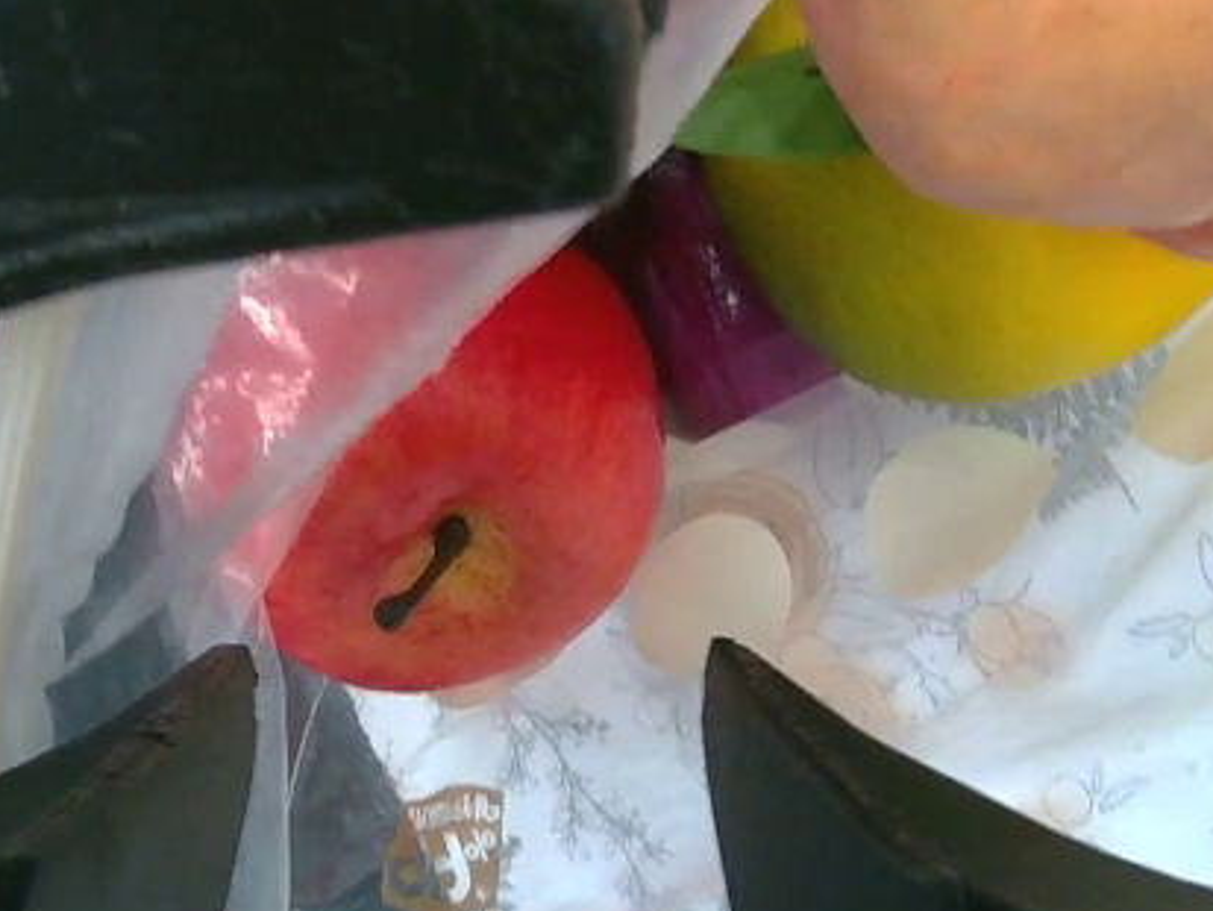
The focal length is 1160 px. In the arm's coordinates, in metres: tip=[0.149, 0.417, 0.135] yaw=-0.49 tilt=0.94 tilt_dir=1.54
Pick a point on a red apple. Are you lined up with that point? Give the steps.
Red apple: at (471, 536)
Where the gripper would land, going straight down: (762, 580)
Offset right in the picture ≈ -0.017 m
Offset up in the picture ≈ 0.015 m
Picture right, in the arm's axes = (cos(yaw), sin(yaw)) = (cos(-0.49), sin(-0.49)) = (0.882, -0.471)
Picture up, in the arm's axes = (-sin(yaw), cos(yaw)) = (0.471, 0.882)
Move = offset right × picture right + offset up × picture up = -0.017 × (0.882, -0.471) + 0.015 × (0.471, 0.882) = (-0.008, 0.021) m
New position = tip + move = (0.149, 0.417) + (-0.008, 0.021) = (0.141, 0.438) m
Length of the move = √((-0.008)² + 0.021²) = 0.022 m
Lined up (within 0.02 m)? 0.022 ≥ 0.02, so no
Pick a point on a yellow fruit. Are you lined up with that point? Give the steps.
Yellow fruit: at (935, 301)
Where the gripper would land, going straight down: (762, 580)
Offset right in the picture ≈ 0.050 m
Offset up in the picture ≈ 0.047 m
Picture right, in the arm's axes = (cos(yaw), sin(yaw)) = (cos(-0.49), sin(-0.49)) = (0.882, -0.471)
Picture up, in the arm's axes = (-sin(yaw), cos(yaw)) = (0.471, 0.882)
Move = offset right × picture right + offset up × picture up = 0.050 × (0.882, -0.471) + 0.047 × (0.471, 0.882) = (0.066, 0.018) m
New position = tip + move = (0.149, 0.417) + (0.066, 0.018) = (0.215, 0.435) m
Length of the move = √(0.066² + 0.018²) = 0.068 m
Lined up (within 0.02 m)? 0.068 ≥ 0.02, so no
